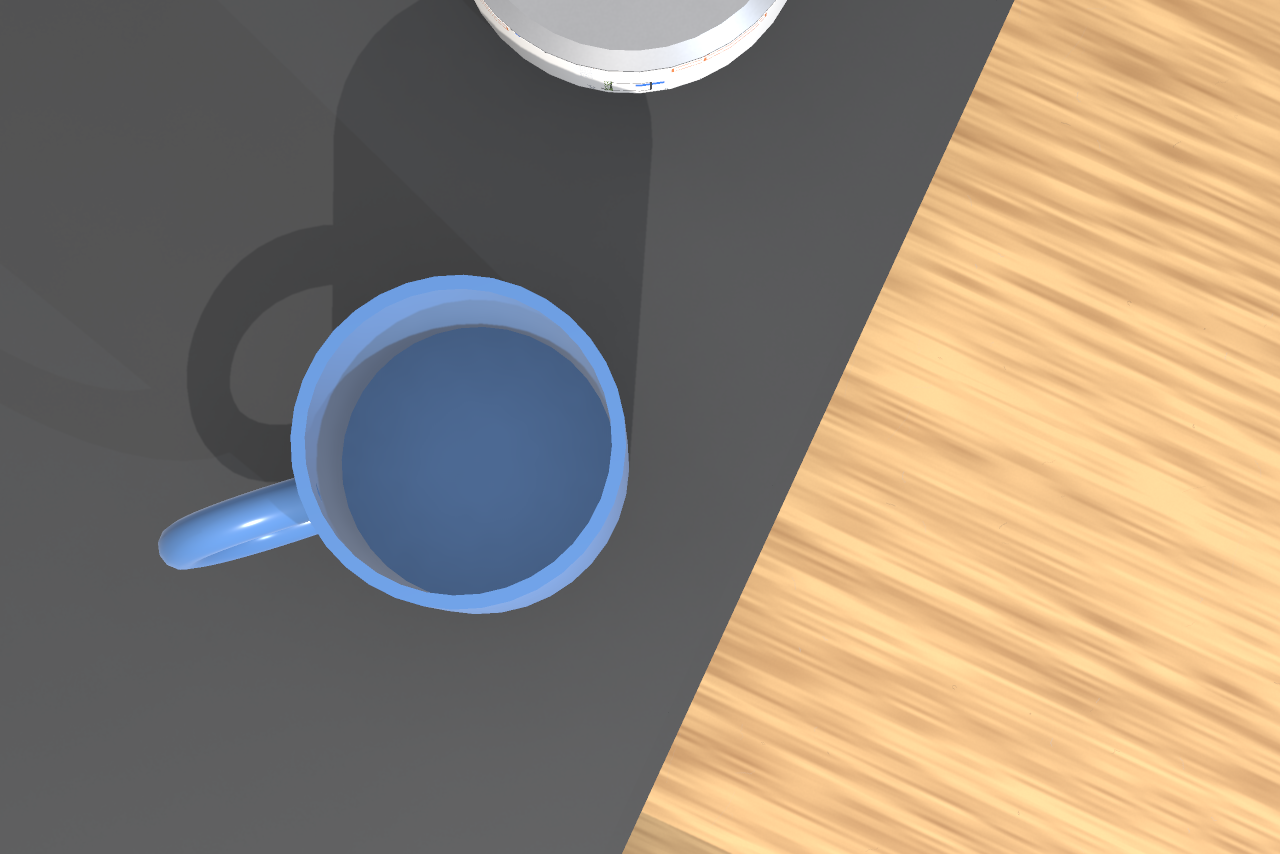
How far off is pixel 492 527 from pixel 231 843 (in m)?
0.097

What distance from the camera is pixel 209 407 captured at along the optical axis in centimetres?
70.5

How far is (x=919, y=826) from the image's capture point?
3.710ft

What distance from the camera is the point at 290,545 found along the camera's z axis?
703 mm

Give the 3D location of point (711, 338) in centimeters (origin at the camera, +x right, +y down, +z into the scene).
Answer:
(1.7, -2.1, 70.6)

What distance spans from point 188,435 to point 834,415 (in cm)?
47.5

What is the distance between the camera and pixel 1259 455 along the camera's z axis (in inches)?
44.91

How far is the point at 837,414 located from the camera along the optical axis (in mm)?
1143

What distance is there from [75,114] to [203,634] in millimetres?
129

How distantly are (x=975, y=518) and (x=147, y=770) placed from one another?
1.662ft

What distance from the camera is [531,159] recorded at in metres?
0.709

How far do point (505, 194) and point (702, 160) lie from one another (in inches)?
1.89

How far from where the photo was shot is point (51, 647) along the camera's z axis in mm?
701

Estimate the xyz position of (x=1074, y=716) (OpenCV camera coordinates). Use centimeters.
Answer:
(16.7, 11.1, 113.4)

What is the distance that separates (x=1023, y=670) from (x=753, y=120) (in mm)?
472

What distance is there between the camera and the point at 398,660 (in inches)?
27.58

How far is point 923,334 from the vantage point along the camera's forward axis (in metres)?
1.145

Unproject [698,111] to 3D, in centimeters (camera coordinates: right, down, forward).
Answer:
(1.4, -7.6, 71.0)
